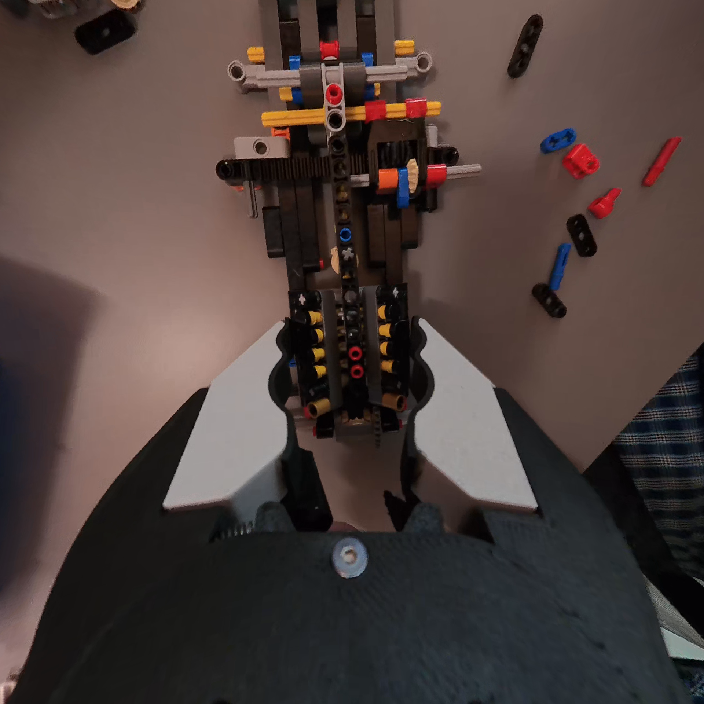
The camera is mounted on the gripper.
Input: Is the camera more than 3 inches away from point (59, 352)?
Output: Yep
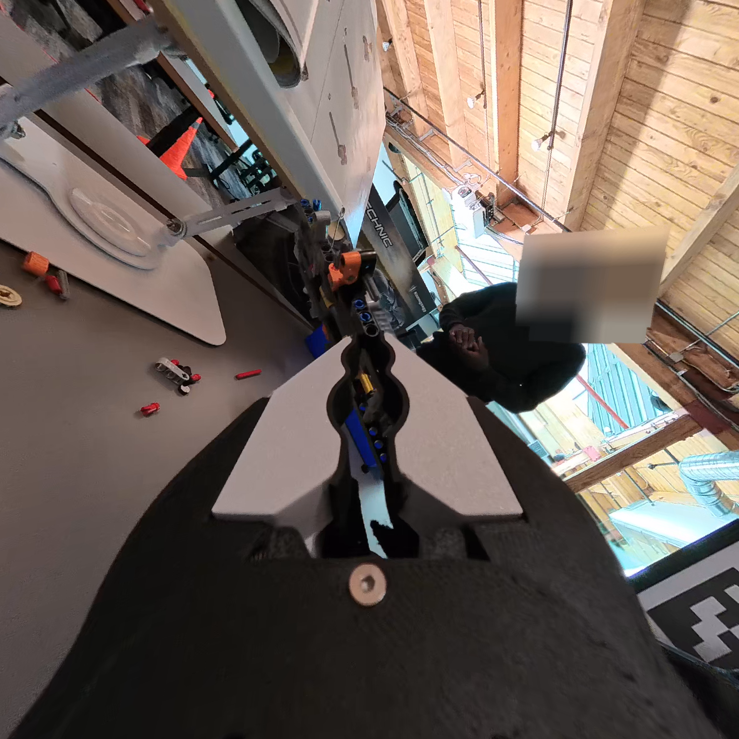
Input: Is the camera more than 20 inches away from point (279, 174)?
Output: Nope
